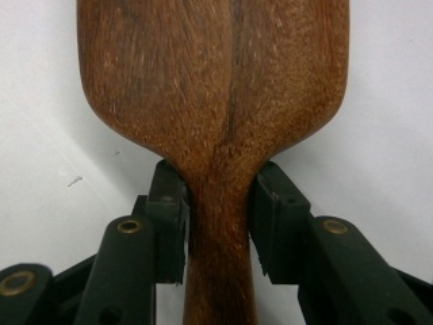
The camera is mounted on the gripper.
The point at x=35, y=232 has a depth from the camera of 0.101 m.
In camera coordinates, the wooden hairbrush at x=214, y=102 has a depth of 0.069 m.
The picture puts the point at x=319, y=154 at a depth of 0.119 m.
